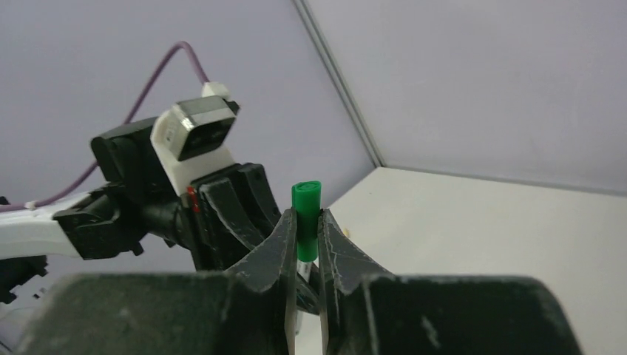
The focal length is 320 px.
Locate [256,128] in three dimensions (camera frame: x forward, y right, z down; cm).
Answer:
(87.2, -15.2, -13.7)

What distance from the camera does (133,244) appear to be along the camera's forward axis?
0.314m

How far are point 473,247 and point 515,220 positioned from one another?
0.090 m

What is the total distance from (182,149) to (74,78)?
651 mm

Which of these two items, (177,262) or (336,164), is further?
(336,164)

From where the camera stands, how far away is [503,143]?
2.118 feet

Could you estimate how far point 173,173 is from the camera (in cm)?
23.4

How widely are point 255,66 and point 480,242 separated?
674 millimetres

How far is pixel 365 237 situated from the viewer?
0.732 meters

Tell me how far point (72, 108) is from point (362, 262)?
2.692 feet

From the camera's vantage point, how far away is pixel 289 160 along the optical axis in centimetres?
92.8

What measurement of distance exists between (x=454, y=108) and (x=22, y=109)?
0.903 metres

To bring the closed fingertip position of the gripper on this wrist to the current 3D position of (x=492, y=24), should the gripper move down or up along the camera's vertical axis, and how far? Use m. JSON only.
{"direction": "up", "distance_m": 0.273}

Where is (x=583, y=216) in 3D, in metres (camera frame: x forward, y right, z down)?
(0.499, 0.427, 0.059)

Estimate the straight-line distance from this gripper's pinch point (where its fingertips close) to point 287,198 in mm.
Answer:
794

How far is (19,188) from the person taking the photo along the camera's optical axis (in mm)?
663

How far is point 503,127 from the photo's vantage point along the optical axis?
62.4cm

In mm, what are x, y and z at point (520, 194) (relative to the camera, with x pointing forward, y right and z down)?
(605, 399, 31)

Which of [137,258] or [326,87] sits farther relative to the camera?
[326,87]

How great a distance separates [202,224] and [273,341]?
0.191 m

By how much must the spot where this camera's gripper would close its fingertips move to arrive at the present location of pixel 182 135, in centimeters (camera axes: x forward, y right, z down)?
(6.6, -8.5, -4.6)

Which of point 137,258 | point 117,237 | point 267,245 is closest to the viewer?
point 267,245

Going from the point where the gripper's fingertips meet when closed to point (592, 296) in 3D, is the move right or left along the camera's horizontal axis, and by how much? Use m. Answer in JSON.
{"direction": "right", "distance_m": 0.351}

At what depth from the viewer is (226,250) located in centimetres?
24.2

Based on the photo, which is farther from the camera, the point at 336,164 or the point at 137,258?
the point at 336,164

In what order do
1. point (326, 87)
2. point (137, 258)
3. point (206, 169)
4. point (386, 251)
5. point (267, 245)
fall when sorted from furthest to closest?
1. point (326, 87)
2. point (137, 258)
3. point (386, 251)
4. point (206, 169)
5. point (267, 245)

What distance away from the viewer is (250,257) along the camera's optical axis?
0.090 metres
